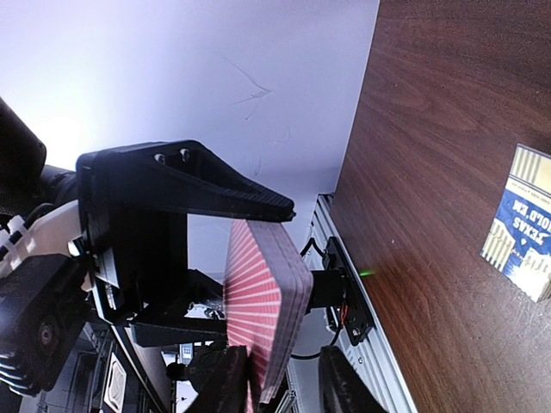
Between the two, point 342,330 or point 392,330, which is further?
point 342,330

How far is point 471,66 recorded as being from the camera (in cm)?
21.0

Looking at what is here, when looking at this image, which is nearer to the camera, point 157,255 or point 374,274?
point 157,255

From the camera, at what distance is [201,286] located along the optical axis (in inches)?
7.02

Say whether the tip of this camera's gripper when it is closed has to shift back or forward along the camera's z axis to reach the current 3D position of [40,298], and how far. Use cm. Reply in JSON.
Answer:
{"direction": "back", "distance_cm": 2.0}

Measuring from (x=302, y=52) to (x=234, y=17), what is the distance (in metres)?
0.128

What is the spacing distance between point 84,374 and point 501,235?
514.9 centimetres

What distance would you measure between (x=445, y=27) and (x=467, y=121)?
11.1 cm

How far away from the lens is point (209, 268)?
0.710 meters

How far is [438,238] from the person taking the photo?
0.874 ft

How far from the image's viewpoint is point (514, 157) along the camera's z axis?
0.158 m

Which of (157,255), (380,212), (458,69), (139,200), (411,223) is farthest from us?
(380,212)

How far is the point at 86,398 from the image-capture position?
2956 mm

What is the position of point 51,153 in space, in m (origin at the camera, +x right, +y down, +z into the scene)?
(-0.482, -0.107, 0.480)

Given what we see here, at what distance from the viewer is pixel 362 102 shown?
1.435 ft

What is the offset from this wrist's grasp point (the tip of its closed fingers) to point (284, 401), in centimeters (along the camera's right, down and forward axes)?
(1.3, 52.9, 63.9)

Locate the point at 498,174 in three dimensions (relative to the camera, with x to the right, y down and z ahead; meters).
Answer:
(0.179, -0.025, 0.192)

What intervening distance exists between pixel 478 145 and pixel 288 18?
35.4 cm

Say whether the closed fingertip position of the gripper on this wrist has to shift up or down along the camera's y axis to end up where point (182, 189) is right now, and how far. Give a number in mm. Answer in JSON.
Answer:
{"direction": "up", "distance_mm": 61}

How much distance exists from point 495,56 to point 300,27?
1.065ft

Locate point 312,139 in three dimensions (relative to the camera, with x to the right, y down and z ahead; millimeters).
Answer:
(61, -122, 543)

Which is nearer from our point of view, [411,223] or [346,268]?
[411,223]

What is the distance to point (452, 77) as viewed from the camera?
238 mm

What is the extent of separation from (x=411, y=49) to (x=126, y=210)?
350 millimetres

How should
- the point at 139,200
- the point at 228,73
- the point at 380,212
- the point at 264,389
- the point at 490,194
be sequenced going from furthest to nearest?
the point at 228,73 → the point at 380,212 → the point at 490,194 → the point at 139,200 → the point at 264,389

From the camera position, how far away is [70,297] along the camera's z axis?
9.2cm

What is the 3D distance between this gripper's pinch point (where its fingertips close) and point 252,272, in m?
0.034
